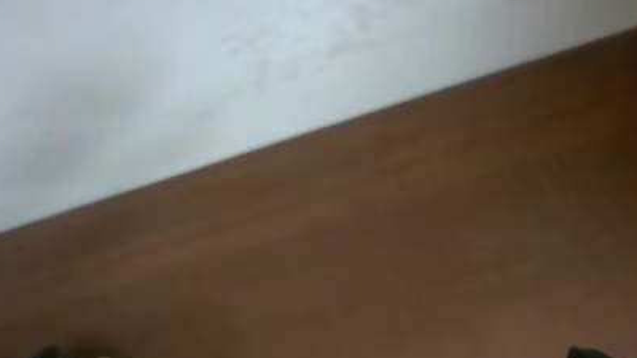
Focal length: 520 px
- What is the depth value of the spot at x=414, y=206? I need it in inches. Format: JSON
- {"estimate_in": 25.9}
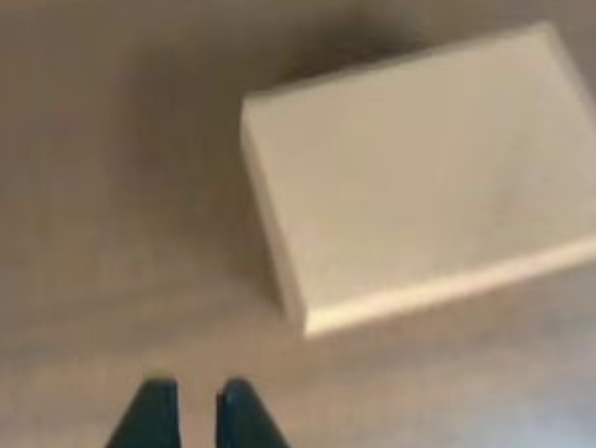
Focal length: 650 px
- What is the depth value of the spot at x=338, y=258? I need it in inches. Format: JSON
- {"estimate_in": 14.6}
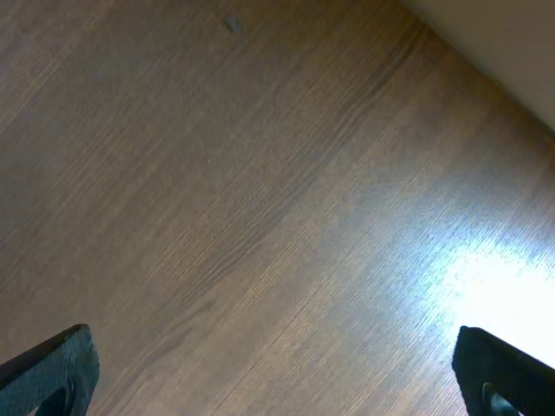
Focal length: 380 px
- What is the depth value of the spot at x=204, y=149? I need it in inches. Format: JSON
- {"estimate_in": 15.3}
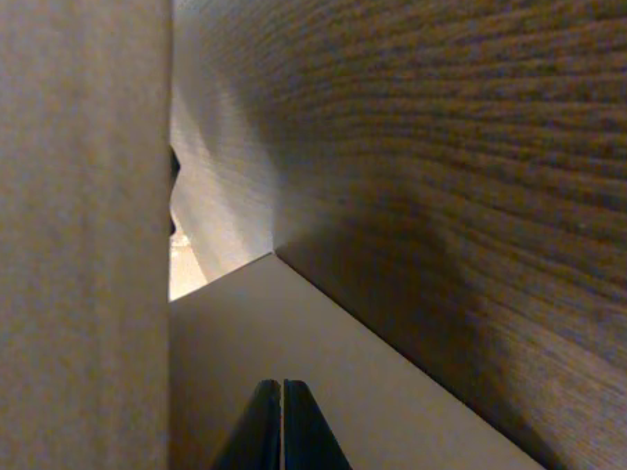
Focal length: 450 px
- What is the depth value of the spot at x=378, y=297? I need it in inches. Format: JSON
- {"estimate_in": 6.1}
